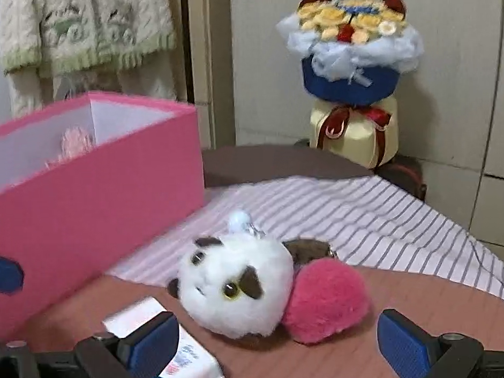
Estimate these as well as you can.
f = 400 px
Find the distance between the white tissue pack at x=186, y=364 and the camera.
Options: 21.8 cm | 33.5 cm | 51.4 cm
21.8 cm
How far away does the cardigan at x=84, y=0 sit from the point where this was shot?
Options: 88.9 cm | 193.0 cm | 40.9 cm
88.9 cm
teleop here, will the pink pom at x=325, y=302 fit between the pads at 10 cm open?
Options: Yes | No
Yes
Which of the striped cloth at x=358, y=219 or the pink box at x=68, y=214 is the shorter distance from the camera?
Options: the pink box | the striped cloth
the pink box
